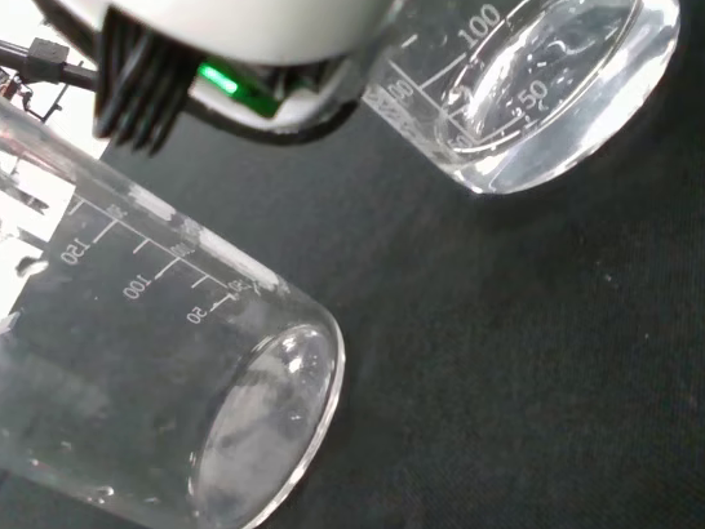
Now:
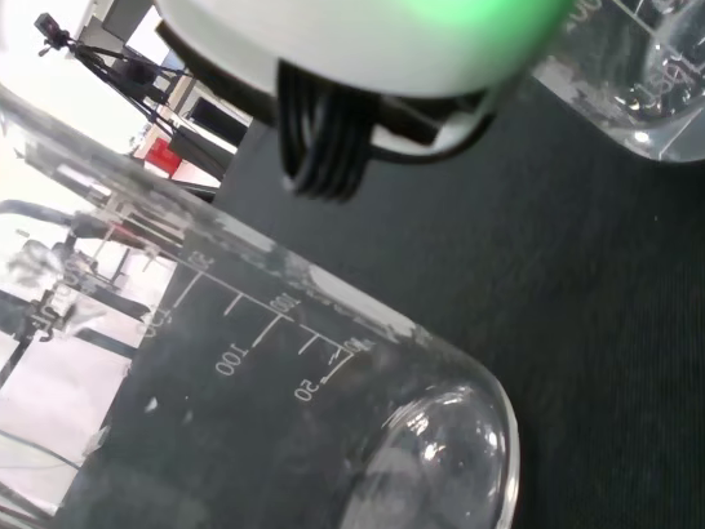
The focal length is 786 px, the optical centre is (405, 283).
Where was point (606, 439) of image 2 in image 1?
[397, 375]
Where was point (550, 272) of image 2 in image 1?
[397, 248]
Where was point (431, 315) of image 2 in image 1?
[313, 263]
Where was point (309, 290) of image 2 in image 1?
[201, 245]
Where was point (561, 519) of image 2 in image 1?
[358, 425]
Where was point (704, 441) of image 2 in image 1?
[446, 384]
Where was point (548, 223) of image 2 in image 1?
[405, 208]
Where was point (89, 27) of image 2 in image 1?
out of view
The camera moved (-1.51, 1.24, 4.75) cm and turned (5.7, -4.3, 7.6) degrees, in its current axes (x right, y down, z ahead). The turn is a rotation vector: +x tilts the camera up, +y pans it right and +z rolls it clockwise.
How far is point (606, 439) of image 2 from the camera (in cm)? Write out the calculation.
Same point in image 1: (397, 375)
Lens distortion: small
With the camera's turn undone = (397, 375) rotated by (-5.7, 4.3, -7.6) degrees = (474, 452)
Shift in x = 474 - 606 = -132 px
Pixels from centre = 474 - 405 = 69 px
Depth = (focal length * move right - pixels from centre * move ahead) / shift = (786 * (-1.51) - 69 * 4.75) / (-132) = (-1186.86 - 327.75) / (-132) = -1514.61 / (-132) = 11.5 cm
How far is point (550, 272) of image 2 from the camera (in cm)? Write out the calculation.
Same point in image 1: (397, 248)
Lens distortion: small
With the camera's turn undone = (397, 248) rotated by (-5.7, 4.3, -7.6) degrees = (457, 324)
Shift in x = 457 - 550 = -93 px
Pixels from centre = 457 - 405 = 52 px
Depth = (focal length * move right - pixels from centre * move ahead) / shift = (786 * (-1.51) - 52 * 4.75) / (-93) = (-1186.86 - 247) / (-93) = -1433.86 / (-93) = 15.4 cm
